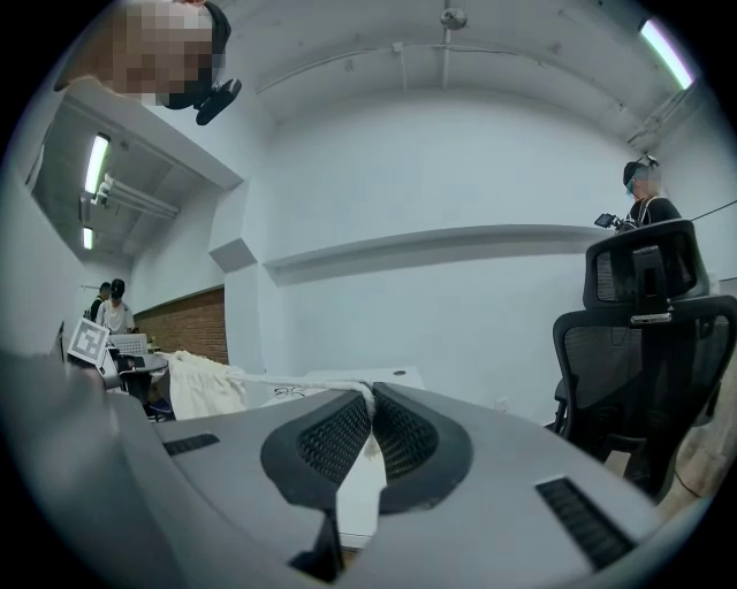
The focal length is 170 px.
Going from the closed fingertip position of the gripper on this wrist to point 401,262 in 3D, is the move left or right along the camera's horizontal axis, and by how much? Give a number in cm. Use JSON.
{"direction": "right", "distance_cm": 19.9}

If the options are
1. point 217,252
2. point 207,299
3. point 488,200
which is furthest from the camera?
point 207,299

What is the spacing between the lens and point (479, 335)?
3.082 ft

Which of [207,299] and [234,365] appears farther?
[207,299]

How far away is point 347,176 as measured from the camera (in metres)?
1.040

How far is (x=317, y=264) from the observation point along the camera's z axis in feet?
3.895

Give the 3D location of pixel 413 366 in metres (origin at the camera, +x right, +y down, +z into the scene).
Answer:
(0.265, 0.426, 1.007)

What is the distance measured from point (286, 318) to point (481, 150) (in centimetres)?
185.6

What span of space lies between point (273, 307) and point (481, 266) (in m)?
1.446

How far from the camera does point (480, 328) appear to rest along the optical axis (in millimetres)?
941

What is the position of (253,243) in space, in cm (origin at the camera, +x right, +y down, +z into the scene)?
(-81.5, -37.5, 105.9)

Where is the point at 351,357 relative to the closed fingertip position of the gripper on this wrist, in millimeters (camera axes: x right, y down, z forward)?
(-114, 339, 985)

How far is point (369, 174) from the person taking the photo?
101.0 cm

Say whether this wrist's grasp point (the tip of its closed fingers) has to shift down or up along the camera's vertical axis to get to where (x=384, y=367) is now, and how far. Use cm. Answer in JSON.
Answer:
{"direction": "down", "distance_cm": 39.0}

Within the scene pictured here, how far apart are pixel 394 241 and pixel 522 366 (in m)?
1.147

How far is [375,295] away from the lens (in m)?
1.086

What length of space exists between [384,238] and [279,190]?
95.3cm

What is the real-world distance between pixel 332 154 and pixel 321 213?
532 mm

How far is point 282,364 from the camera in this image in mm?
1186

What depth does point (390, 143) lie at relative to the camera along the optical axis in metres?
1.001

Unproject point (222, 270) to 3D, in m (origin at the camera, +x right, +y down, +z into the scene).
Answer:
(-1.204, -0.212, 1.165)

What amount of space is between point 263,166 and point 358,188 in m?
1.035

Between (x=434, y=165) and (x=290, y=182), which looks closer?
(x=434, y=165)

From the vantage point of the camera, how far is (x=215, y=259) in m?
1.085

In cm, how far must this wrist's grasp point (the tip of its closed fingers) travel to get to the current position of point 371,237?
94.9

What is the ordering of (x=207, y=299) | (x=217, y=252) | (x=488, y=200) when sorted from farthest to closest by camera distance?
(x=207, y=299) > (x=217, y=252) > (x=488, y=200)

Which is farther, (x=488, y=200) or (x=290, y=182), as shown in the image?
(x=290, y=182)
